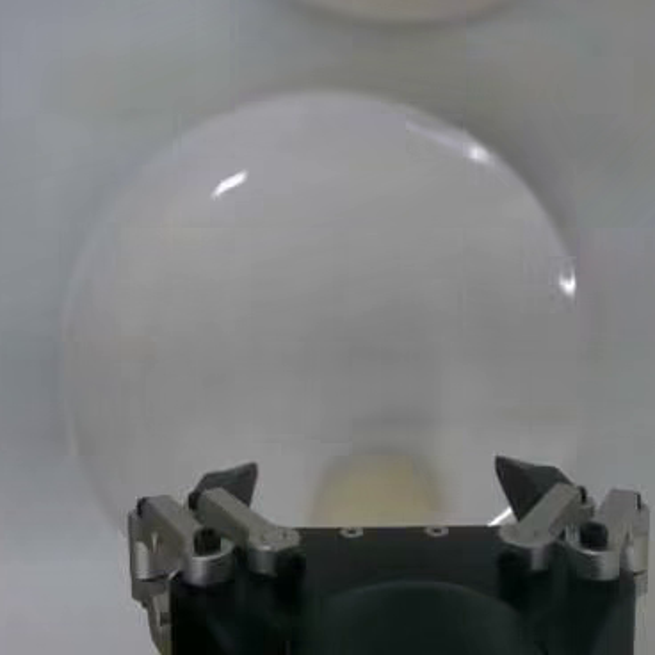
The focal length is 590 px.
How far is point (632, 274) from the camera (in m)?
0.388
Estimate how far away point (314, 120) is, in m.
0.350
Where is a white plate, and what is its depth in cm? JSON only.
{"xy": [319, 321], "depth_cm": 36.3}
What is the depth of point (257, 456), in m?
0.357
